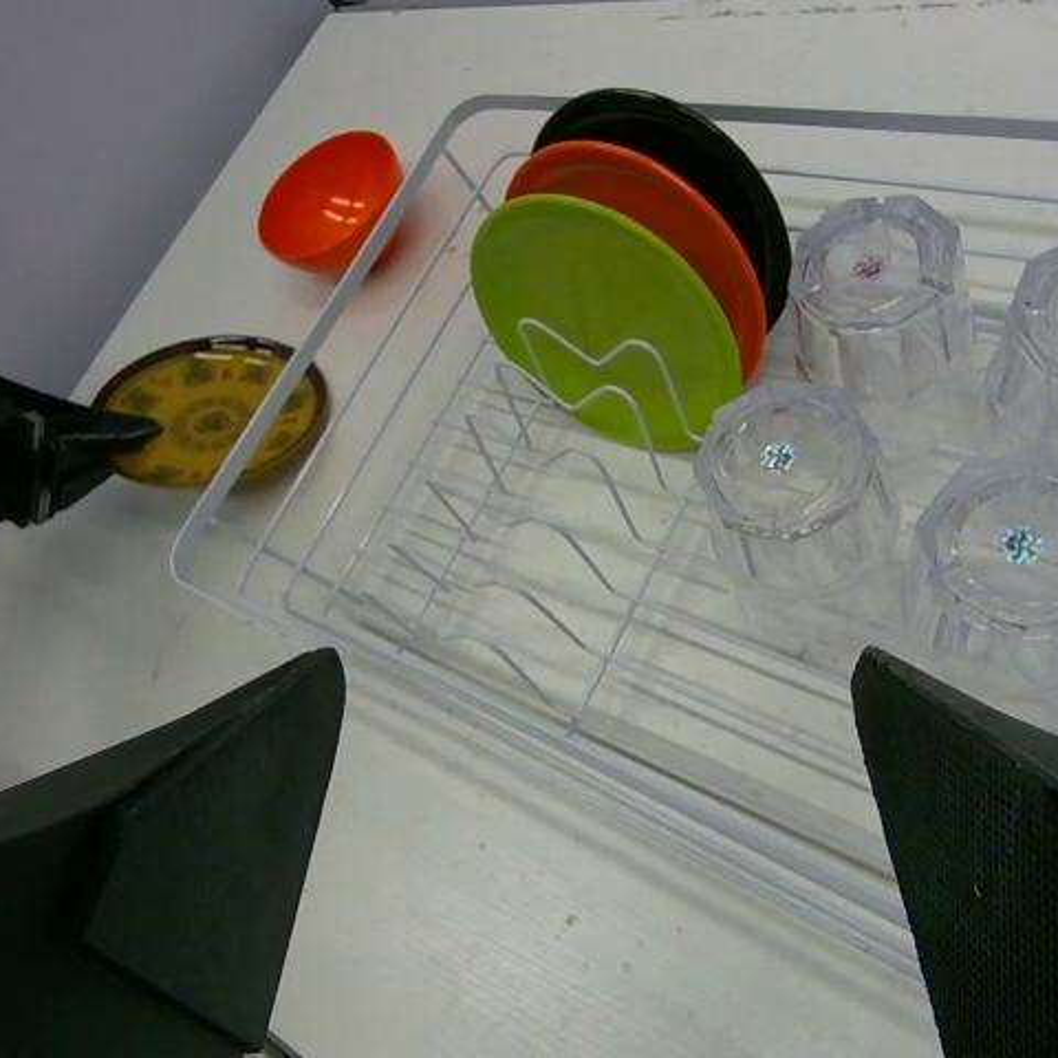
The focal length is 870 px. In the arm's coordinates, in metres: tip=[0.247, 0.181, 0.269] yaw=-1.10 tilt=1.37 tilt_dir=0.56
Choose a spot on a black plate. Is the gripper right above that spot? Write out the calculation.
Black plate: pixel (649, 122)
Where the gripper would land: (825, 846)
Gap right in the image ≈ -0.020 m
Gap up in the image ≈ 0.284 m
Image right, in the arm's axes = (cos(yaw), sin(yaw)) = (cos(-1.10), sin(-1.10)) = (0.454, -0.891)
Image up, in the arm's axes = (-sin(yaw), cos(yaw)) = (0.891, 0.454)
Move = gap right × image right + gap up × image up = -0.020 × (0.454, -0.891) + 0.284 × (0.891, 0.454) = (0.244, 0.147) m
Goal = tip + move = (0.247, 0.181) + (0.244, 0.147) = (0.491, 0.328) m
Length of the move = √(0.244² + 0.147²) = 0.285 m
Lined up (within 0.02 m)? 0.285 ≥ 0.02, so no
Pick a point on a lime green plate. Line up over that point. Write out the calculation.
Lime green plate: pixel (565, 263)
Where the gripper would land: (825, 846)
Gap right in the image ≈ -0.069 m
Gap up in the image ≈ 0.238 m
Image right, in the arm's axes = (cos(yaw), sin(yaw)) = (cos(-1.10), sin(-1.10)) = (0.454, -0.891)
Image up, in the arm's axes = (-sin(yaw), cos(yaw)) = (0.891, 0.454)
Move = gap right × image right + gap up × image up = -0.069 × (0.454, -0.891) + 0.238 × (0.891, 0.454) = (0.181, 0.170) m
Goal = tip + move = (0.247, 0.181) + (0.181, 0.170) = (0.428, 0.351) m
Length of the move = √(0.181² + 0.170²) = 0.248 m
Lined up to begin with (within 0.02 m)? 0.248 ≥ 0.02, so no
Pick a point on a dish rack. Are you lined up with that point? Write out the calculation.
Dish rack: pixel (505, 567)
Where the gripper would land: (825, 846)
Gap right in the image ≈ -0.155 m
Gap up in the image ≈ 0.154 m
Image right, in the arm's axes = (cos(yaw), sin(yaw)) = (cos(-1.10), sin(-1.10)) = (0.454, -0.891)
Image up, in the arm's axes = (-sin(yaw), cos(yaw)) = (0.891, 0.454)
Move = gap right × image right + gap up × image up = -0.155 × (0.454, -0.891) + 0.154 × (0.891, 0.454) = (0.067, 0.208) m
Goal = tip + move = (0.247, 0.181) + (0.067, 0.208) = (0.314, 0.389) m
Length of the move = √(0.067² + 0.208²) = 0.219 m
Lined up (within 0.02 m)? 0.219 ≥ 0.02, so no
